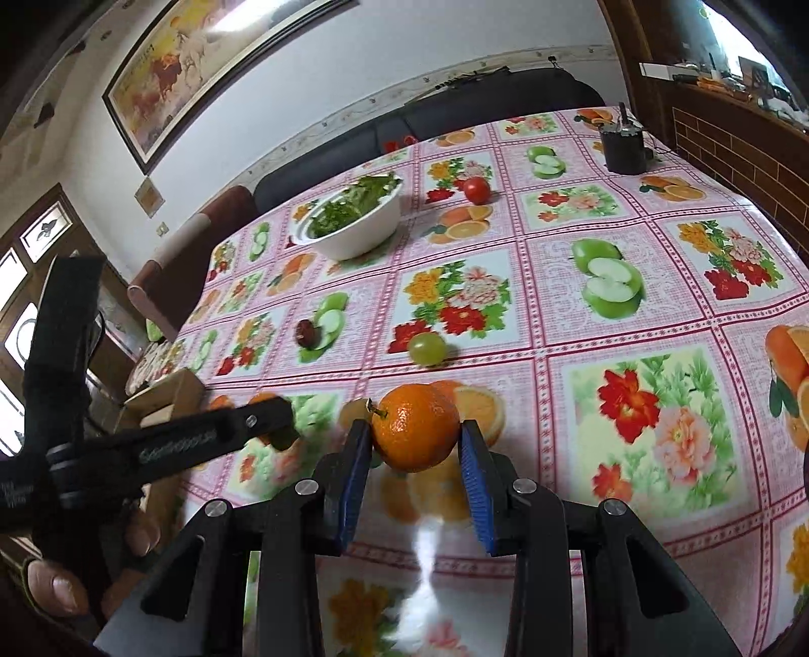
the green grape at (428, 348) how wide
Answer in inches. 1.0in
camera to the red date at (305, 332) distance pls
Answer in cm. 27.2cm
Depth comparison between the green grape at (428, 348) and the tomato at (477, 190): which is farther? the tomato
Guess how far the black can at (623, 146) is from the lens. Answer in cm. 23.9cm
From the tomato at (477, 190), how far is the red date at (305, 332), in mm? 241mm
